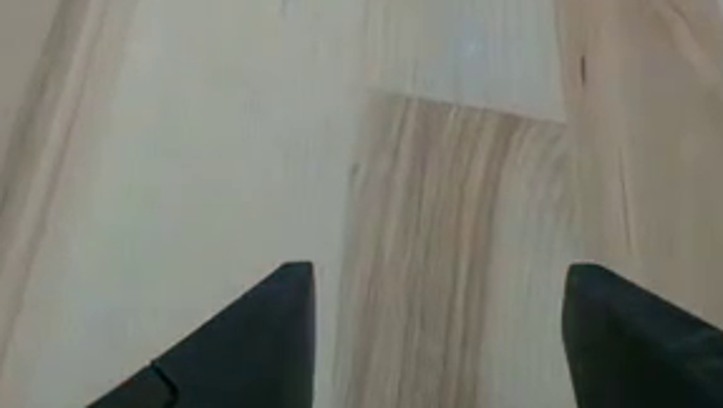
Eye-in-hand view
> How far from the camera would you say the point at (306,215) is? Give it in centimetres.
I'd say 14.1 cm.
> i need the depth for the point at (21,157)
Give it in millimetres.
It's roughly 135 mm from the lens.
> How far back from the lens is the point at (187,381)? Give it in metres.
Approximately 0.072 m.
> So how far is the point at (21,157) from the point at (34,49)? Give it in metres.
About 0.023 m, straight-line.
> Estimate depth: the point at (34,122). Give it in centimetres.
Depth: 13.9 cm.
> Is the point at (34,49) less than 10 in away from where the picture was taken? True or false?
True.
